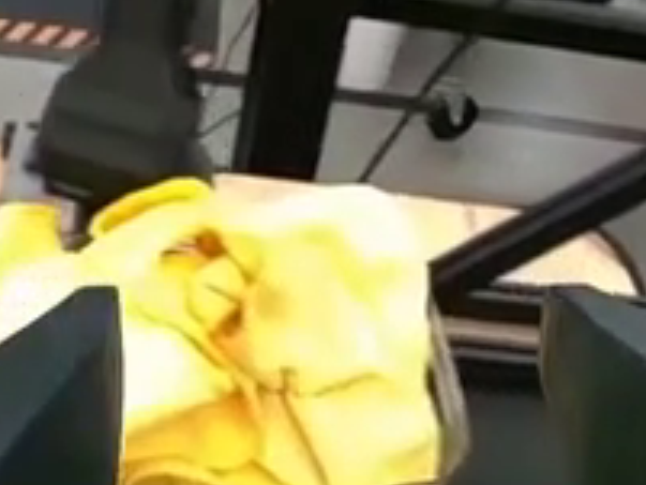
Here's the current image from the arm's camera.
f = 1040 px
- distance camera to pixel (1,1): 235.5 centimetres
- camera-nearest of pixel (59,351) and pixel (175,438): Pixel (59,351)
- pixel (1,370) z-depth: 8.3 centimetres
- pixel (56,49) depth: 229.0 centimetres
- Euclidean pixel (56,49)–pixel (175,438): 200.6 centimetres
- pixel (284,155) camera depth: 107.7 centimetres
